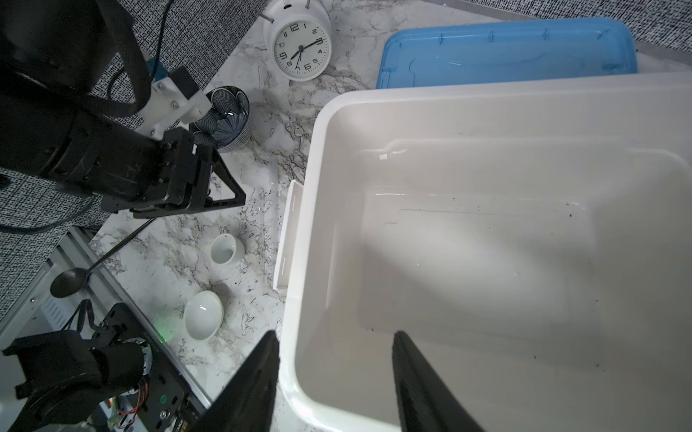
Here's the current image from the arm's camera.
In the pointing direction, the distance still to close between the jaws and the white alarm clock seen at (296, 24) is 38.3 cm.
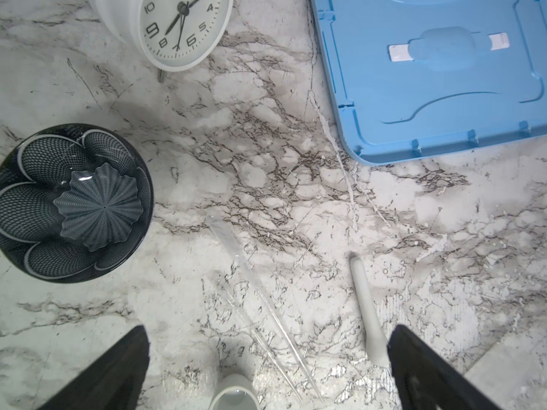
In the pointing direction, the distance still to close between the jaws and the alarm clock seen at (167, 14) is 18.7 cm.
